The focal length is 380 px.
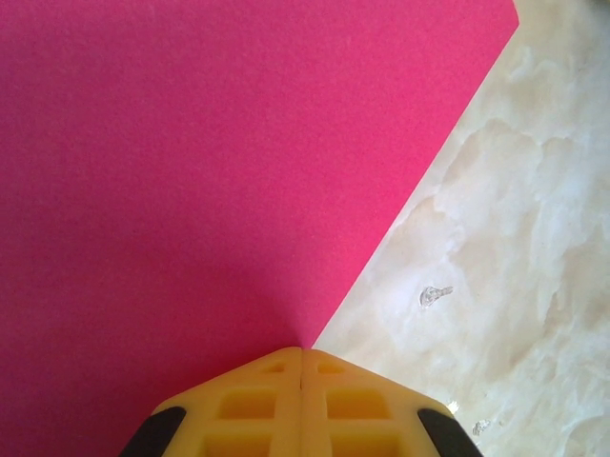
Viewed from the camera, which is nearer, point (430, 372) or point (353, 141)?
point (353, 141)

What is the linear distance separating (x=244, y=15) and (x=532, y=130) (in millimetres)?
100

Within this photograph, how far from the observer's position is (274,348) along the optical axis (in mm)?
87

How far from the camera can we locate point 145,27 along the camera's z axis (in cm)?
6.0

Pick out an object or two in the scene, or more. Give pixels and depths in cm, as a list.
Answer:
- sheet [190,171]: 6.8 cm

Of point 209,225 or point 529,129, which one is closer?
point 209,225

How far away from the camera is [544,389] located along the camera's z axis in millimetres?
163

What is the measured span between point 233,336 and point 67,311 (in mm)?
32

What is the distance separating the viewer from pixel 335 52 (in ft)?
0.25

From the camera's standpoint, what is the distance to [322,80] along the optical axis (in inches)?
2.98

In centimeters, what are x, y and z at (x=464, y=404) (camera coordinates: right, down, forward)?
(6.0, 6.3, 13.5)

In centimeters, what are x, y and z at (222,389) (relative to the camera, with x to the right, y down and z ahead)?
(-1.4, 3.0, 7.1)

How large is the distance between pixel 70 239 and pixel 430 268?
0.09m

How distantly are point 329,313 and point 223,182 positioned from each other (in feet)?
0.14

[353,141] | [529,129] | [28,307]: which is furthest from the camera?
[529,129]

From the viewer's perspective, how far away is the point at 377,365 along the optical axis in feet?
0.36

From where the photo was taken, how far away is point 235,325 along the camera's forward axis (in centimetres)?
8.0

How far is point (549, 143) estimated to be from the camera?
0.13m
